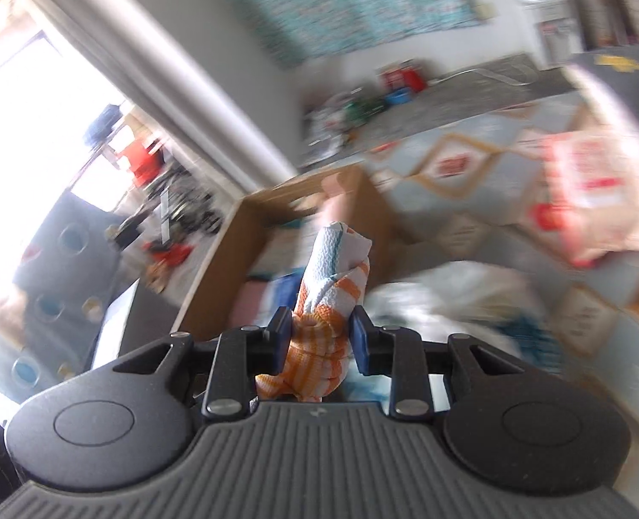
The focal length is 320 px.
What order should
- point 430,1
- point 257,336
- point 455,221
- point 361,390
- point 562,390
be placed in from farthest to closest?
point 430,1 → point 455,221 → point 361,390 → point 257,336 → point 562,390

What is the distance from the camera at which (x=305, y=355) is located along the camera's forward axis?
12.6 cm

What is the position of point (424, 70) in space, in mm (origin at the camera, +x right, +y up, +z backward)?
(625, 1103, -1568)

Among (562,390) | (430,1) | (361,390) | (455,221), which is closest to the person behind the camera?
(562,390)

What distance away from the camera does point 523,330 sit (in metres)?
0.26

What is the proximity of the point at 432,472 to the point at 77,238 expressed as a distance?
3.00m

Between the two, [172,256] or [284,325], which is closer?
[284,325]

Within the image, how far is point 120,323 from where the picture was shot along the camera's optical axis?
1.31 m

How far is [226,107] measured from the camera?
4.993 feet

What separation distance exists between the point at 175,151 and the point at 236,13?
97.1 cm

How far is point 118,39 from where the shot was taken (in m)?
1.19

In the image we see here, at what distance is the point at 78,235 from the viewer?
2.18 m

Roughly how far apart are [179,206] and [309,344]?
239.9 centimetres

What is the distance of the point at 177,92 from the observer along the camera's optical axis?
1496 millimetres

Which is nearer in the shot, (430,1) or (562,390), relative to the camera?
(562,390)

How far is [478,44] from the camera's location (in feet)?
4.27

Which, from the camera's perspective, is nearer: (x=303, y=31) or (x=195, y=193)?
(x=303, y=31)

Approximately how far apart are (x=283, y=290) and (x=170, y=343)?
16.21 inches

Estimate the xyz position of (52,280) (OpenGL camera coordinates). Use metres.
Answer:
(-2.203, -0.212, -1.949)

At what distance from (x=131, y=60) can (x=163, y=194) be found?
41.16 inches

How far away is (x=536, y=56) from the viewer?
1.07 m

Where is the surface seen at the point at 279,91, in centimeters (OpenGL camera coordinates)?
(-25.1, 105.7, -180.2)

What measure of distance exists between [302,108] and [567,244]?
6.459 ft
